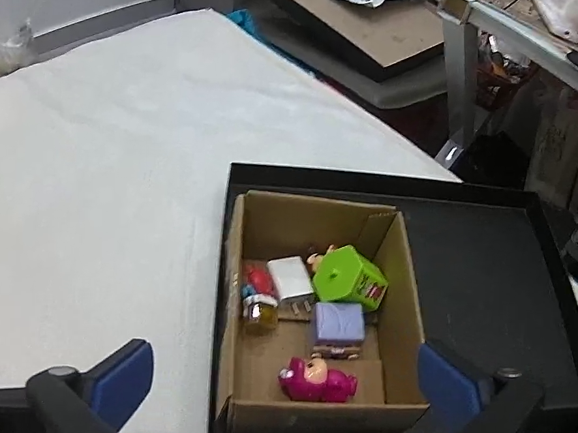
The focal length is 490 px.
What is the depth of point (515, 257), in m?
0.559
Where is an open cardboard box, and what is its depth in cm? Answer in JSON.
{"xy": [404, 266], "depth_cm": 41.8}
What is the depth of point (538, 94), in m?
0.830
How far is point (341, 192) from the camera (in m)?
0.582
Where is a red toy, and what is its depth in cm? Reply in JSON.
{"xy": [257, 278], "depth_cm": 45.0}
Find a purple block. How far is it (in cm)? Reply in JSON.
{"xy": [340, 323], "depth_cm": 42.0}
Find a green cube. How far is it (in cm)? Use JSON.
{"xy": [348, 282], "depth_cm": 42.2}
